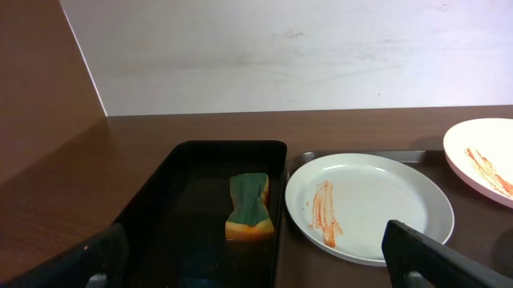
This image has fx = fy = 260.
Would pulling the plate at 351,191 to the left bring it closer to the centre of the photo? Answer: yes
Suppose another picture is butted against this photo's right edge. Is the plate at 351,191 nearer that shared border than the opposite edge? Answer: yes
